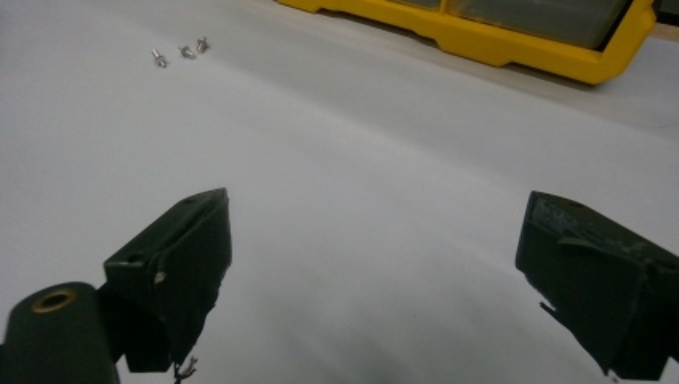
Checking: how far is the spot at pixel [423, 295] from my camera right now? 0.156 metres
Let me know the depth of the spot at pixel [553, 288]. 0.080 metres
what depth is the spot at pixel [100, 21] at 0.348 metres
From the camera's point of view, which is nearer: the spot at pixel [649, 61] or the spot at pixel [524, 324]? The spot at pixel [524, 324]
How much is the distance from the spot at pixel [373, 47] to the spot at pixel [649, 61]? 0.222 metres
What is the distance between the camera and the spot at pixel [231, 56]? 0.300 metres
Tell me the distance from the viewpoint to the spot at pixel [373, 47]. 0.306 metres
